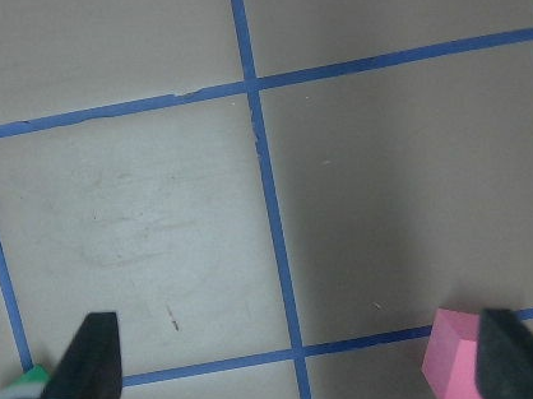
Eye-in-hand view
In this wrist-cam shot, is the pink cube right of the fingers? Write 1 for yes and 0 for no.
1
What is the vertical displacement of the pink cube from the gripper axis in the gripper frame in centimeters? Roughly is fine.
16 centimetres down.
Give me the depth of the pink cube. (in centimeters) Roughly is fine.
About 46 centimetres.
